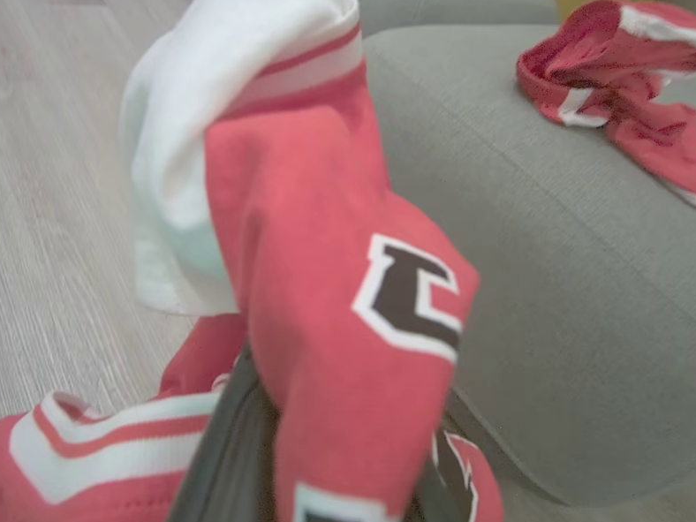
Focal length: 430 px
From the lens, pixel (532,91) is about 41.5 centimeters away.
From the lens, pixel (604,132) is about 41.7 centimeters away.
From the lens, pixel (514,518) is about 54.0 centimeters away.
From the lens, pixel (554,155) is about 39.1 centimeters away.
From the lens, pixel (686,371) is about 34.1 centimeters away.
